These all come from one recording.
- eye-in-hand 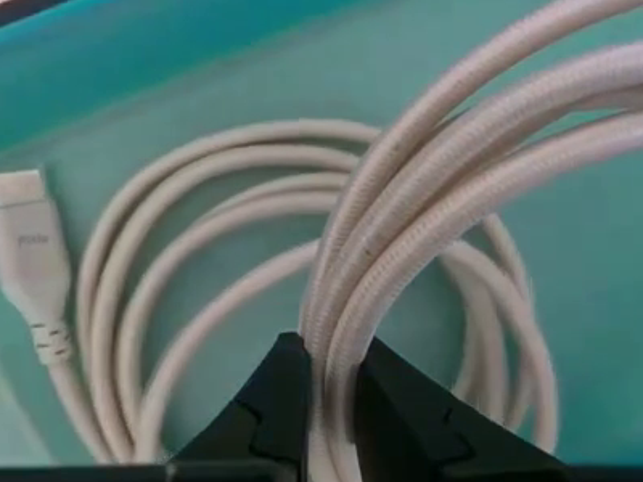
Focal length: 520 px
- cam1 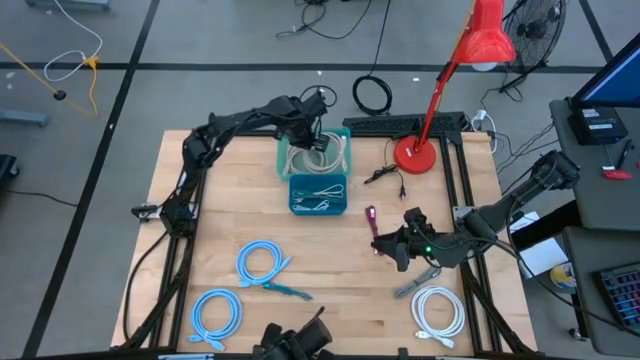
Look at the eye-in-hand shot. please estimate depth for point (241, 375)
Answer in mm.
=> 161 millimetres
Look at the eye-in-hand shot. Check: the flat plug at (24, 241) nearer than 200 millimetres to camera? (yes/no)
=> yes
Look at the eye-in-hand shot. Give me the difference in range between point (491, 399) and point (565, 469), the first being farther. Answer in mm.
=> 128 millimetres
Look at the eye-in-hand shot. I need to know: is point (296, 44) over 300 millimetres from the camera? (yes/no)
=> no
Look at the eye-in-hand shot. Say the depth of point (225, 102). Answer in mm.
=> 149 millimetres
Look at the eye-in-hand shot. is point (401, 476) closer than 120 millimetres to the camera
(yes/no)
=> yes
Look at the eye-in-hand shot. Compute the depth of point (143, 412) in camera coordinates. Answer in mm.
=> 143 millimetres
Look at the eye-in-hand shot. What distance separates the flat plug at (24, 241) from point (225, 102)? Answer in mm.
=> 68 millimetres
